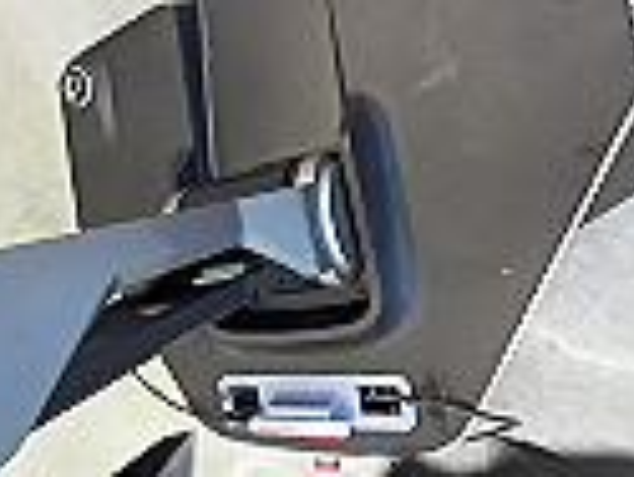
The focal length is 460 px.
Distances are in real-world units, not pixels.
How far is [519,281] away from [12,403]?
0.361 metres

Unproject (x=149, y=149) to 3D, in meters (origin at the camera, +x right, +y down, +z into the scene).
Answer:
(-0.211, -0.112, 0.560)

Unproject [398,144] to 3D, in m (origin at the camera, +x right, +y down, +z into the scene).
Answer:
(0.073, -0.085, 0.421)

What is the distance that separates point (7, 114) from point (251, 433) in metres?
1.034

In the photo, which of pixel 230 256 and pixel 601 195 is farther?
pixel 601 195

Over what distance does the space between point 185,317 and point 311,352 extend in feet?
0.767

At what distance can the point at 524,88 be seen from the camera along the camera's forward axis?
0.388 metres

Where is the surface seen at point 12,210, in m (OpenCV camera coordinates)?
(-0.786, -0.072, 1.119)

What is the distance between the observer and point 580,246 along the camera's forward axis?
651 mm

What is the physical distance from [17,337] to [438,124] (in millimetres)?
359

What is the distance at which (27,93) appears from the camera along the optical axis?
1.028 m

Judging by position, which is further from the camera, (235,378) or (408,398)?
(235,378)

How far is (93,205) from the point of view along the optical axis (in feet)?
2.002

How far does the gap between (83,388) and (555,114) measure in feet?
1.251

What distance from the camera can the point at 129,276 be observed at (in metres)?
0.207

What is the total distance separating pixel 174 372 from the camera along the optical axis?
0.567m

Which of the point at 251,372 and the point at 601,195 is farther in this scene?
the point at 251,372

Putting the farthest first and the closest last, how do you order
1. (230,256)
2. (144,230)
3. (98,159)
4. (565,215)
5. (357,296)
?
(98,159) > (357,296) > (565,215) > (230,256) > (144,230)

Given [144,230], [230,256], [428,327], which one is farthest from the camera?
[428,327]

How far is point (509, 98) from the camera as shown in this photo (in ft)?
1.288

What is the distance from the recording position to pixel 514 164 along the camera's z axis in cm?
38.9

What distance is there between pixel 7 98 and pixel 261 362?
1011 mm

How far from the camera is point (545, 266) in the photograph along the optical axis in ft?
1.248
